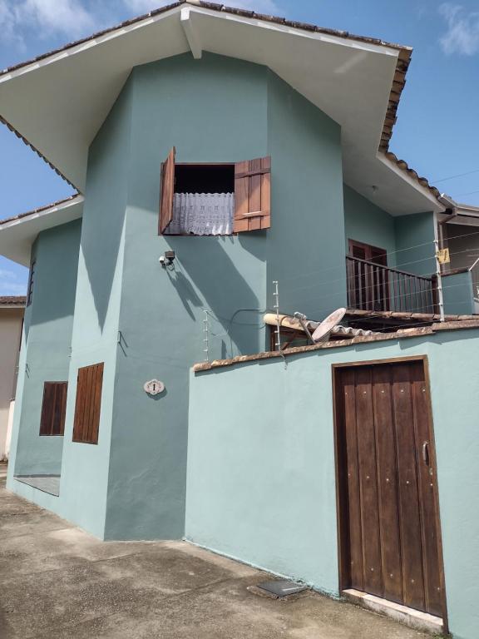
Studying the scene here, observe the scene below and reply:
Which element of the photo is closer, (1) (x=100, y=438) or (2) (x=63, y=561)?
(2) (x=63, y=561)

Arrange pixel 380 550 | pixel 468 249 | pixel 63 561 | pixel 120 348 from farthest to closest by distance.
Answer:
pixel 468 249 > pixel 120 348 > pixel 63 561 > pixel 380 550

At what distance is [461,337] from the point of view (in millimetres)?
4328

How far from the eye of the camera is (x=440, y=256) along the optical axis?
589 cm

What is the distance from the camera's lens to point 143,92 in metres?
9.10

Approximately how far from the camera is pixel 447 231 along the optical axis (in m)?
14.8

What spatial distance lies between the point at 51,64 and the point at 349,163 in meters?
6.61

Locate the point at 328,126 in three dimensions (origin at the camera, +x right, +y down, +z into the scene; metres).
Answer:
(1.81, -3.94, 10.37)

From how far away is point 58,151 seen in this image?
449 inches

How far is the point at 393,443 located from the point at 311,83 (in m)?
7.29

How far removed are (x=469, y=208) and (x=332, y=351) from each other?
10465 mm

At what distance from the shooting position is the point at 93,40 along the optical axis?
28.0 ft

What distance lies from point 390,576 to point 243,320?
4.49 m

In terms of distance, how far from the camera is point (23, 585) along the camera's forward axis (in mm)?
5488

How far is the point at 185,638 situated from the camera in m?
4.15

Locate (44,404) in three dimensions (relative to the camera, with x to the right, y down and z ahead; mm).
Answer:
(-5118, 2237, 13281)

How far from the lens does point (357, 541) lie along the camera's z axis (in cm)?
502

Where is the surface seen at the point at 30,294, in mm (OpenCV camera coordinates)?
(-6068, -712, 14680)

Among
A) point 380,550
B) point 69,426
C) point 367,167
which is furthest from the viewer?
point 367,167

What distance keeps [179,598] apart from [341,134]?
30.5 ft

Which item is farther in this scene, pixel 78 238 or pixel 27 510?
pixel 78 238

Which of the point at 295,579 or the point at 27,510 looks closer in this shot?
the point at 295,579

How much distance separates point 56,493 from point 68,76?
7.90m
